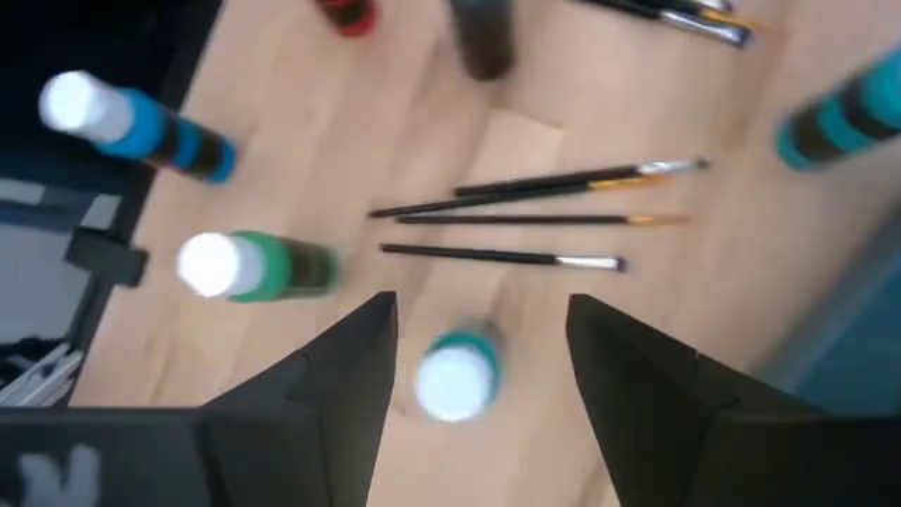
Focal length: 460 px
Shove the teal white-capped bottle at pixel (x=248, y=266) away from the white cap at pixel (x=455, y=378): does it go left or right in this picture?
[A] right
[B] left
[B]
To move the white cap at pixel (x=455, y=378) onto the spot of the teal white-capped bottle at pixel (x=248, y=266) by the shortest path, which way does it go in the image, left or right?
[A] right
[B] left
[B]
